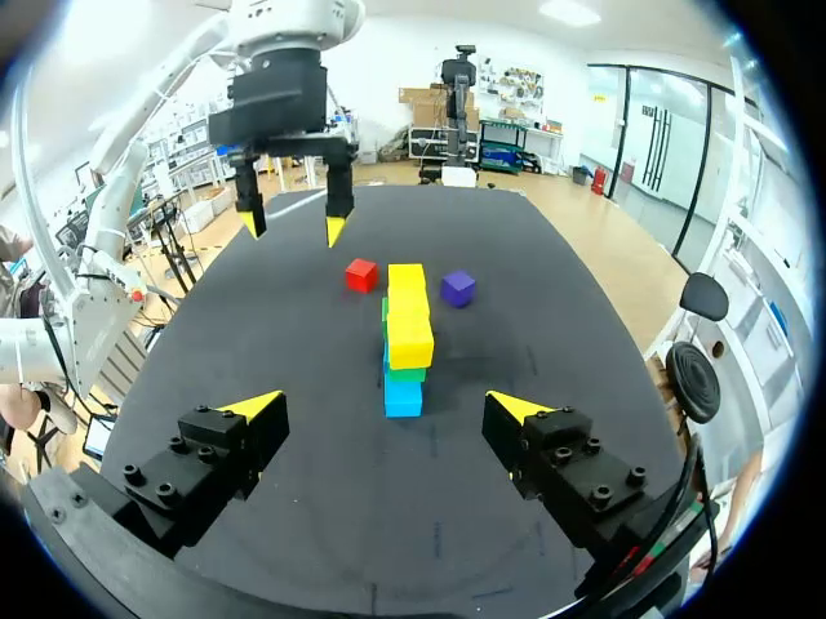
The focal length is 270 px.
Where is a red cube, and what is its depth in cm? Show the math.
Location: (363, 274)
Opposite edges: (362, 259), (362, 292)
Apparent span = 292 - 259 = 33 px
Physical span: about 4.2 cm
Depth = focal length * physical span / apparent span = 270 * 4.2 / 33 = 34.4 cm
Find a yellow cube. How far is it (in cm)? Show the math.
Location: (408, 329)
Opposite edges: (411, 315), (411, 368)
Apparent span = 368 - 315 = 53 px
Physical span: about 3.8 cm
Depth = focal length * physical span / apparent span = 270 * 3.8 / 53 = 19.4 cm
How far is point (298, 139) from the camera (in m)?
0.192
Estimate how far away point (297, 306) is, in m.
0.335
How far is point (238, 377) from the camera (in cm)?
25.2
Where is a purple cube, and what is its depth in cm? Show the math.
Location: (457, 284)
Opposite edges: (457, 271), (457, 307)
Apparent span = 307 - 271 = 36 px
Physical span: about 4.5 cm
Depth = focal length * physical span / apparent span = 270 * 4.5 / 36 = 33.8 cm
